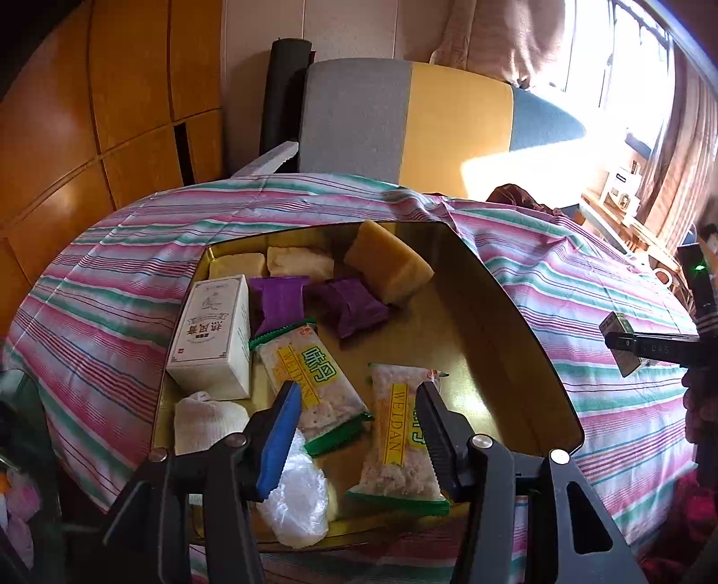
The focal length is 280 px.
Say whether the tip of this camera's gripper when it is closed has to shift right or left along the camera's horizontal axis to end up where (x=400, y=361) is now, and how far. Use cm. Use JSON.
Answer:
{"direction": "right", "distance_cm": 3.8}

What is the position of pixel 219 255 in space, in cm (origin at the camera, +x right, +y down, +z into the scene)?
(-15.2, -6.5, 27.2)

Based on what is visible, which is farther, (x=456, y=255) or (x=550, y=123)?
(x=550, y=123)

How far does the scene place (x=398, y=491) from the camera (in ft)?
0.439

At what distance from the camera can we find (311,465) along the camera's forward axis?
0.138 metres

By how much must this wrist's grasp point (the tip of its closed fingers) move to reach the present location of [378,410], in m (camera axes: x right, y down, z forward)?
(0.014, 0.028, 0.042)

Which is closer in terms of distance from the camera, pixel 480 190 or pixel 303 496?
pixel 303 496

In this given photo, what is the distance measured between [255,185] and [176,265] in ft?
0.792

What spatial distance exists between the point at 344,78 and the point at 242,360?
1.012 m

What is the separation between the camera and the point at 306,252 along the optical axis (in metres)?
0.288

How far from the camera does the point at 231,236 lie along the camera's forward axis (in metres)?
0.363

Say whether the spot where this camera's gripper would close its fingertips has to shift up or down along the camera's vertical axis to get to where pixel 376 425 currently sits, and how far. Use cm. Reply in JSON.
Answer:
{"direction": "down", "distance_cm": 3.6}

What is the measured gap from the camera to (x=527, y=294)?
296mm

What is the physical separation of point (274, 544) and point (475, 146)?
3.580 feet

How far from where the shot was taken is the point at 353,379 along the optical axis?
22.1 cm

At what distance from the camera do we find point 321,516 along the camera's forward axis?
114 millimetres

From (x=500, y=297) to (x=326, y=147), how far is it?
89.6 cm

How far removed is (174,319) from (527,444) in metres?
0.364

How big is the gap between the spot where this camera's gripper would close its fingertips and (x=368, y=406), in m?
0.084

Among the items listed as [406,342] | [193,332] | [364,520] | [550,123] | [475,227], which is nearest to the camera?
[364,520]

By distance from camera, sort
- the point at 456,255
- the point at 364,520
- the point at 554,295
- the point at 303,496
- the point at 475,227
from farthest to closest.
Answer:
the point at 475,227 → the point at 554,295 → the point at 456,255 → the point at 364,520 → the point at 303,496

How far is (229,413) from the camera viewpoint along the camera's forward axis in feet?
0.490

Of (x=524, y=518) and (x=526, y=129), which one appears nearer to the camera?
(x=524, y=518)

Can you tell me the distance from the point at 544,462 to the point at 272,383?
0.182 m

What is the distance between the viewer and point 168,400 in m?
0.151

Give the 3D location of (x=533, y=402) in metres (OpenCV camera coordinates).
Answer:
(0.147, 0.073, 0.188)

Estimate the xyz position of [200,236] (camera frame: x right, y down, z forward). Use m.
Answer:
(-0.246, -0.122, 0.370)
